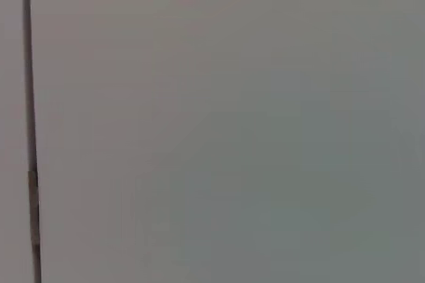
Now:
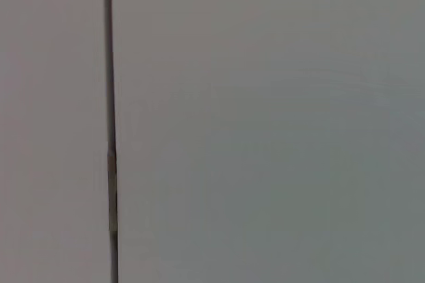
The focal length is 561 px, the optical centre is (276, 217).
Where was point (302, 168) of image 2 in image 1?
[219, 179]
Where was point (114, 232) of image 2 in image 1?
[37, 244]
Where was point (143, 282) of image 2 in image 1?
out of view
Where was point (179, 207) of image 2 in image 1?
[101, 218]
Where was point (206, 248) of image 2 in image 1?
[129, 258]
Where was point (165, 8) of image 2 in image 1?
[82, 28]
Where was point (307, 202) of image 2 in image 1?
[225, 212]
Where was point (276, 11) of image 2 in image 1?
[190, 32]
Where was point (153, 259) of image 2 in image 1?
[76, 270]
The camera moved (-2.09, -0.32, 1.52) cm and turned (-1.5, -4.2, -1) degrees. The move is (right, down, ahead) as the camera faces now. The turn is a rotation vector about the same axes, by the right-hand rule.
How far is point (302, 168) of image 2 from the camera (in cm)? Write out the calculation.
Same point in image 1: (219, 179)
Lens distortion: small
Without the rotation = (219, 179) rotated by (1.5, 4.2, 1) degrees = (261, 164)
Parallax in x = 261 − 302 = -41 px
Pixels from centre = 261 − 276 = -15 px
Depth = (focal length × move right − pixels from centre × move ahead) ÷ parallax = (561 × (-2.09) − (-15) × 1.52) ÷ (-41) = (-1172.49 − (-22.8)) ÷ (-41) = -1149.69 ÷ (-41) = 28.0 cm
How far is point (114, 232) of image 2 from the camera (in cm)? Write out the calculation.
Same point in image 1: (37, 244)
Lens distortion: small
Without the rotation = (37, 244) rotated by (1.5, 4.2, 1) degrees = (84, 225)
Parallax in x = 84 − 114 = -30 px
Pixels from centre = 84 − 276 = -192 px
Depth = (focal length × move right − pixels from centre × move ahead) ÷ parallax = (561 × (-2.09) − (-192) × 1.52) ÷ (-30) = (-1172.49 − (-291.84)) ÷ (-30) = -880.65 ÷ (-30) = 29.4 cm
